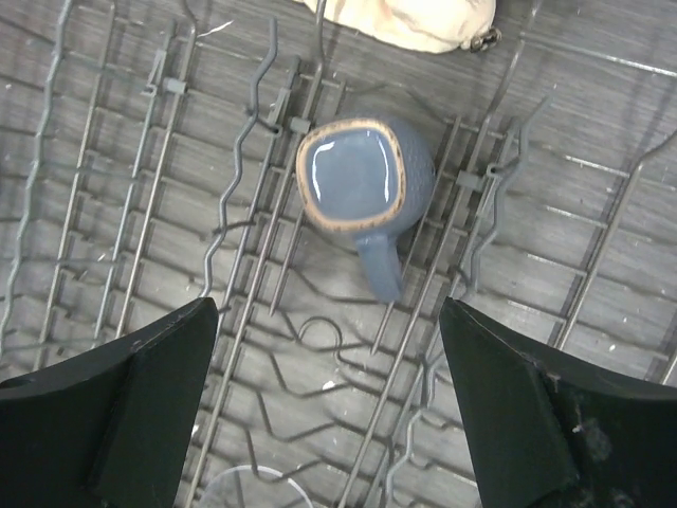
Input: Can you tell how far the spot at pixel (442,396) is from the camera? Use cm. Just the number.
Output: 26.0
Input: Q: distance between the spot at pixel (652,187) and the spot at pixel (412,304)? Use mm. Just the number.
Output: 147
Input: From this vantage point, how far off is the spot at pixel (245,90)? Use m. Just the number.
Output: 0.260
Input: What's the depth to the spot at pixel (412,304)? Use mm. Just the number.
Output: 256
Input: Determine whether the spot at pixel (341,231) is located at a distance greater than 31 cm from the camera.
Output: no
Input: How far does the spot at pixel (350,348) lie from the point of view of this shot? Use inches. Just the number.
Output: 10.5
